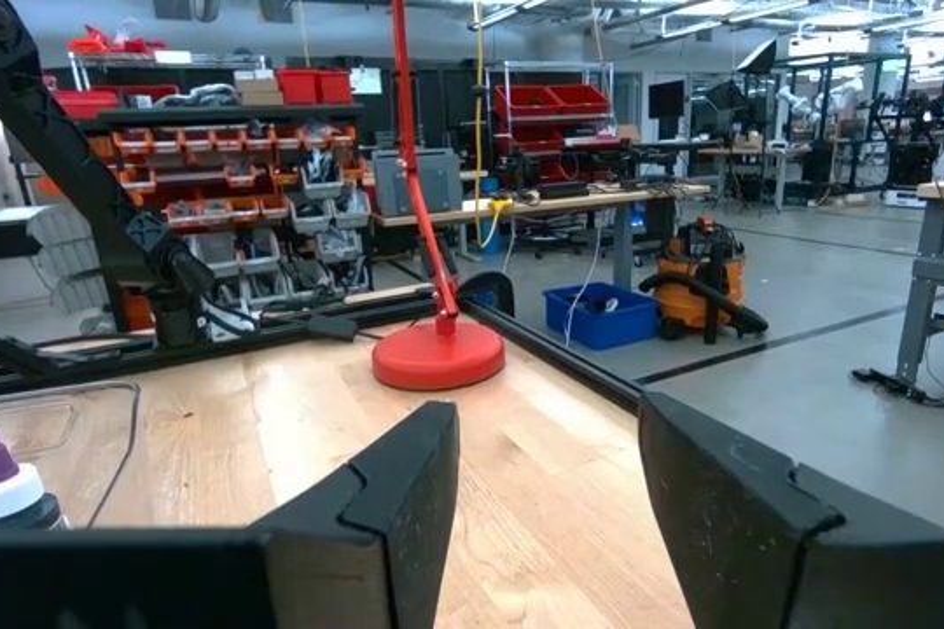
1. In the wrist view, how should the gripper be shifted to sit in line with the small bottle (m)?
Left by 0.239 m, down by 0.117 m
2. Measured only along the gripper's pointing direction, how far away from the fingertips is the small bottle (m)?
Around 0.116 m
